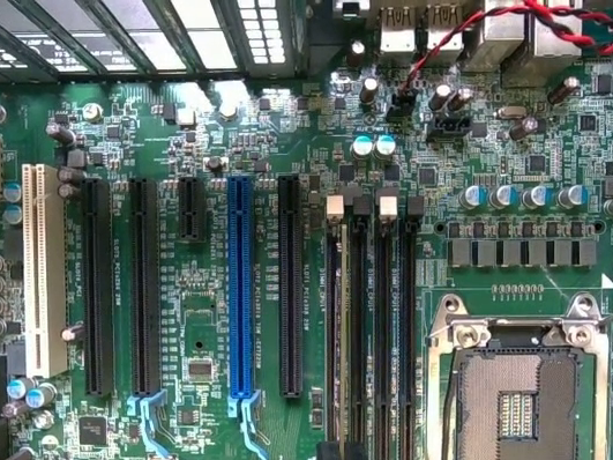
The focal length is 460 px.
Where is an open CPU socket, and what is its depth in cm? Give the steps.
Location: (514, 417)
Opposite edges: (427, 406), (608, 406)
Size in pixels = 608 - 427 = 181 px
True size ~ 7.8 cm
Depth = focal length * true size / size in pixels = 460 * 7.8 / 181 = 19.8 cm
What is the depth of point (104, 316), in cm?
19.2
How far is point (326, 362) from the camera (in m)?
0.194
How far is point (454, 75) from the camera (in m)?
0.190
